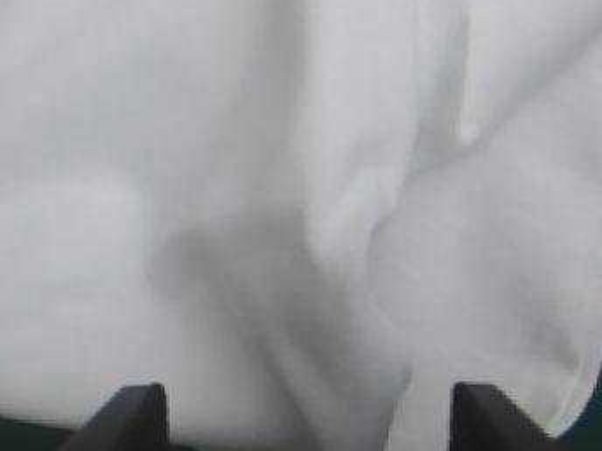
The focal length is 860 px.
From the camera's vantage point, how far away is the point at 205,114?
0.523 feet

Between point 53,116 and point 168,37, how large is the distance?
2.7 centimetres

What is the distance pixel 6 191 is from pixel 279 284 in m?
0.057

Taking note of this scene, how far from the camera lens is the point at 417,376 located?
158 mm

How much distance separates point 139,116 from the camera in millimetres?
162

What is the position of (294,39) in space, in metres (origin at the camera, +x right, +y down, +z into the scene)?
(-0.001, -0.033, 0.154)

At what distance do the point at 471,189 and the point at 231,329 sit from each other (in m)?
0.051

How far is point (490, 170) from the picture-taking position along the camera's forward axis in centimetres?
15.4

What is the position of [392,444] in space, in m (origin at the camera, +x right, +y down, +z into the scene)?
(0.017, 0.040, 0.159)

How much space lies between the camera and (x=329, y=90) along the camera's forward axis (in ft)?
0.499

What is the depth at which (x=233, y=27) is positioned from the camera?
15.8 cm

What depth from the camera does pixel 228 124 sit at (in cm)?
15.9

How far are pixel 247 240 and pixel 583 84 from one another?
0.213 feet

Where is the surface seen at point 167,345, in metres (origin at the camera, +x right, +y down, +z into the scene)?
(-0.026, 0.023, 0.165)

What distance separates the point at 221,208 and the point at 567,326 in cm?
6.5

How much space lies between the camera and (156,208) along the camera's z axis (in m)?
0.164

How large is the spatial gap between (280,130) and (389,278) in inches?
1.31

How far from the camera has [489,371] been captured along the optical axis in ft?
0.511
